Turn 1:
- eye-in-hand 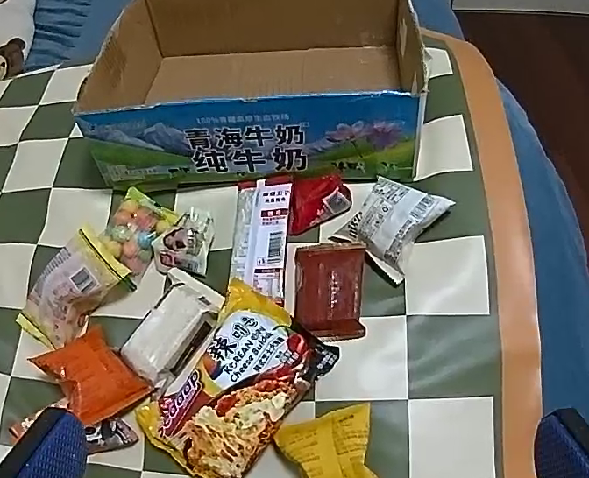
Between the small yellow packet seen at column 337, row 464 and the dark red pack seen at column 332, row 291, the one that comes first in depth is the small yellow packet.
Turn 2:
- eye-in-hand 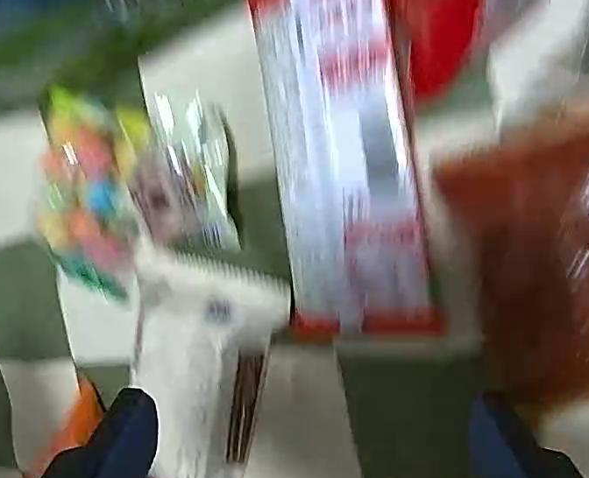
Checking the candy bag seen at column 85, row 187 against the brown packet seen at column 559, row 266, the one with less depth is the brown packet.
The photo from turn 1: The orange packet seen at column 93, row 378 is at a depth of 44.6cm.
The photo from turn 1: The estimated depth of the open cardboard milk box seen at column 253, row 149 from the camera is 49.4cm.
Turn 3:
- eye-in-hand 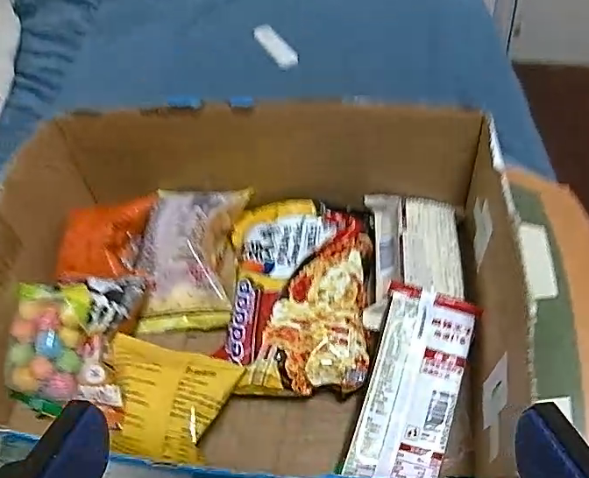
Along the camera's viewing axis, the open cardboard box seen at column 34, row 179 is 38.2cm out.
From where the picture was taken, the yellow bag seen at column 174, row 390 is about 29.4cm away.
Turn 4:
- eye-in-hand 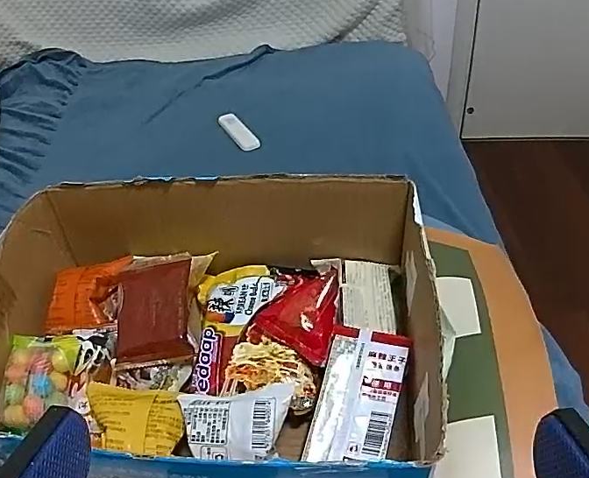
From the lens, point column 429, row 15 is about 160.8cm away.
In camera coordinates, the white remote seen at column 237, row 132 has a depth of 127.4cm.
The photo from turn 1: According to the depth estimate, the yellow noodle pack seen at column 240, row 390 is 43.9cm from the camera.
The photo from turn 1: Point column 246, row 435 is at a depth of 42.3cm.
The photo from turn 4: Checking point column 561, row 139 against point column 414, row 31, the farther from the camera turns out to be point column 561, row 139.
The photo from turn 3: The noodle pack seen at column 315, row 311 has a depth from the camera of 33.2cm.
